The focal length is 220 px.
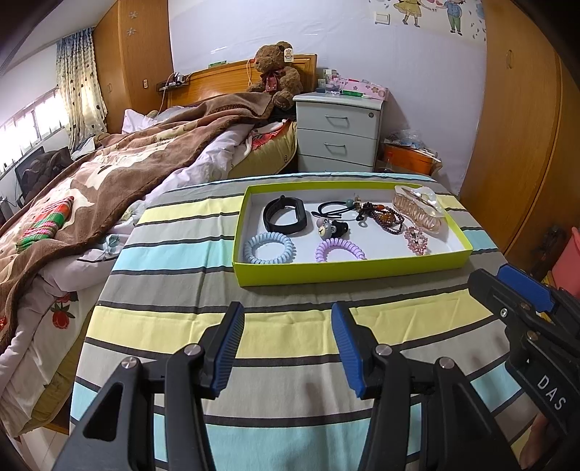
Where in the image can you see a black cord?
[333,208]

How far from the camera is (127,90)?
1.16m

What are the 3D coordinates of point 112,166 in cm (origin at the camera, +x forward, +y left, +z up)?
(65.7, 71.4, 34.1)

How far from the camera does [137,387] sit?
53 mm

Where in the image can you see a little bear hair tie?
[332,228]

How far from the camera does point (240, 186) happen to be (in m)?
0.36

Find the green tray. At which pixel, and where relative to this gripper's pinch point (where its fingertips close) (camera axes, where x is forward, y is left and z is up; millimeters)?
[347,271], offset (75, -58, 14)

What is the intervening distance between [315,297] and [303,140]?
96.6 cm

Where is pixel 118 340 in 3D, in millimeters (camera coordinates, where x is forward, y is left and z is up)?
(168, 174, -95)

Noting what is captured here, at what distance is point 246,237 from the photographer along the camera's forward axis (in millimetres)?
266

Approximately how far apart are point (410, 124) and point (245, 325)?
4.665 ft

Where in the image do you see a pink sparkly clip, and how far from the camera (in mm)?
(416, 239), 250 mm

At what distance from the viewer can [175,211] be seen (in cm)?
32.6

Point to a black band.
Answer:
(284, 214)

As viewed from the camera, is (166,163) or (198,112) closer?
(166,163)

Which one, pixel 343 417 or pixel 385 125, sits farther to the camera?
pixel 385 125

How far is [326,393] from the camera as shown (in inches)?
5.65

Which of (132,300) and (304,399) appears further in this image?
(132,300)

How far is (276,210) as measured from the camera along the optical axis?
0.30 meters

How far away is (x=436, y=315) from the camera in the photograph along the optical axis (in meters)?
0.18

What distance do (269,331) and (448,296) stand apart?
7.65 inches

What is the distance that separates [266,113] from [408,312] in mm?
1078

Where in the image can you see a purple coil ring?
(339,250)
